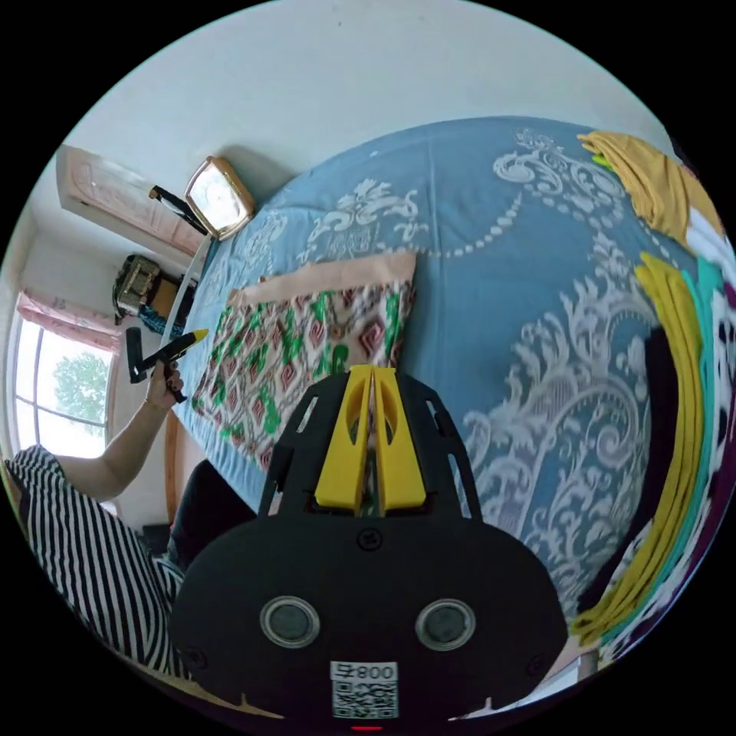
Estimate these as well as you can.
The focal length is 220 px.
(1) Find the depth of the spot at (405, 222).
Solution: Approximately 12.3 inches
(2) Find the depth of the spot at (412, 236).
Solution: Approximately 11.8 inches
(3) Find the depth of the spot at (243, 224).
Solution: Approximately 30.0 inches
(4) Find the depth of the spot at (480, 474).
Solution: Approximately 7.4 inches
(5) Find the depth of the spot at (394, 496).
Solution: Approximately 2.4 inches
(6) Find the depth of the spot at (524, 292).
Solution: Approximately 7.9 inches
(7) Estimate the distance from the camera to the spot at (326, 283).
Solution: Approximately 14.0 inches
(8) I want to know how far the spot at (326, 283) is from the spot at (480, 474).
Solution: Approximately 14.4 inches
